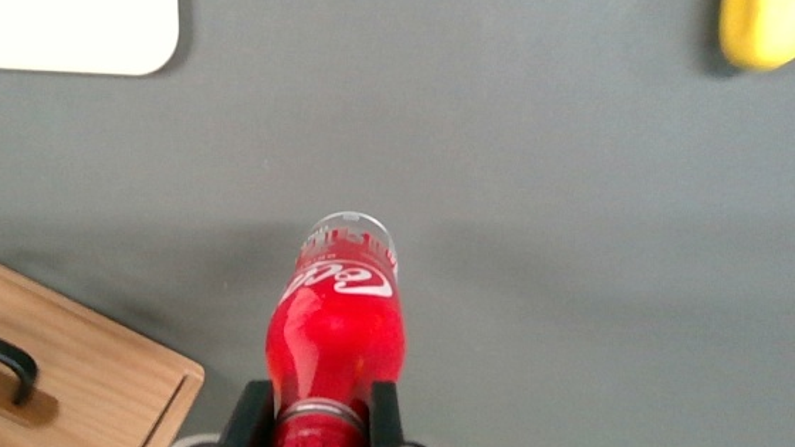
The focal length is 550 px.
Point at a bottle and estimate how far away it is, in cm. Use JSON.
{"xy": [335, 329], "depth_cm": 17.9}
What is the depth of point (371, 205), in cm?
45.0
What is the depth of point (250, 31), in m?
0.410
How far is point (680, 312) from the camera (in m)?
0.475
